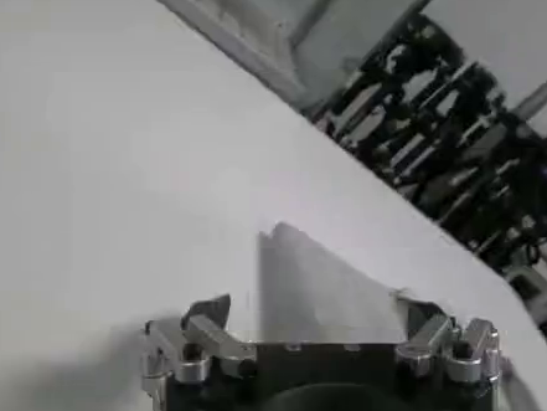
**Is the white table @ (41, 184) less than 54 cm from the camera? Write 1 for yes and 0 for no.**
1

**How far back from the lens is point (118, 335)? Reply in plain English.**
Approximately 19.8 cm.

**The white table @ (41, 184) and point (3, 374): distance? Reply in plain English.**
I'd say 10.5 cm.

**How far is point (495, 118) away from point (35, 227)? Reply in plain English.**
The distance is about 163.0 cm.

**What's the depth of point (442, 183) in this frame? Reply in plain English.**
Approximately 153.8 cm.

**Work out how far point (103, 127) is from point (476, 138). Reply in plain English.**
About 153.9 cm, straight-line.

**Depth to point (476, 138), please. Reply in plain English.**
The camera is 152.8 cm from point (476, 138).

